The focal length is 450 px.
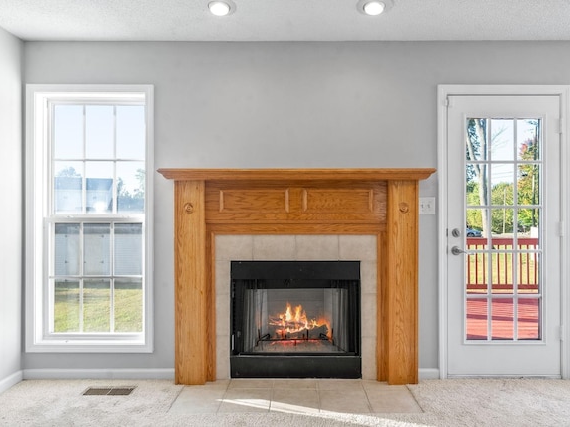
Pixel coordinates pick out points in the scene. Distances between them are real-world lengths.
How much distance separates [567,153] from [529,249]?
0.74 m

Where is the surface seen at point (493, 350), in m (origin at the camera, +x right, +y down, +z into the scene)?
(1.49, 0.98, 3.14)

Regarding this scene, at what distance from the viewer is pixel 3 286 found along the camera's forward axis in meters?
3.04

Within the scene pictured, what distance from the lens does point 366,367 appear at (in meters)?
3.12

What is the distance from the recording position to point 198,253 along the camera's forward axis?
120 inches

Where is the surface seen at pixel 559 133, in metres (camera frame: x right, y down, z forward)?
(1.97, -0.58, 3.14)

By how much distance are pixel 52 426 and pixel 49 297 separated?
112 cm

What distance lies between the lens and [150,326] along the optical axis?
126 inches

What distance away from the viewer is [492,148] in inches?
125

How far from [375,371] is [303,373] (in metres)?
0.51

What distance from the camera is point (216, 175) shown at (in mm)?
2978

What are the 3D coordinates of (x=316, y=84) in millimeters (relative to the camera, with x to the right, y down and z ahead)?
(232, -935, 3219)

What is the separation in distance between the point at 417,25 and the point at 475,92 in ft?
2.15

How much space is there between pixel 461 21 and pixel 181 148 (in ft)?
6.82

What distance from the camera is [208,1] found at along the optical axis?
266 cm

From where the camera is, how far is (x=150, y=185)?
322 cm

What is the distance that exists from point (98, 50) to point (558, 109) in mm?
3338

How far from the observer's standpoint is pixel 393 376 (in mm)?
3010
